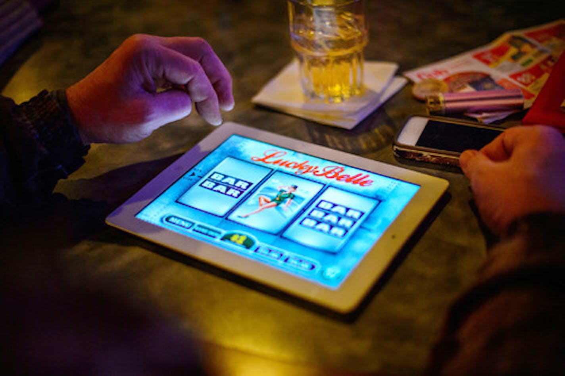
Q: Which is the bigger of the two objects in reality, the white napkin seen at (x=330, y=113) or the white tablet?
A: the white tablet
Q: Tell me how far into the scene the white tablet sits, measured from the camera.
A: 65.3 cm
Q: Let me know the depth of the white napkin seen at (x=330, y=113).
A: 79.6 cm
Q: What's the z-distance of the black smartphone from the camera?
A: 71.9 cm
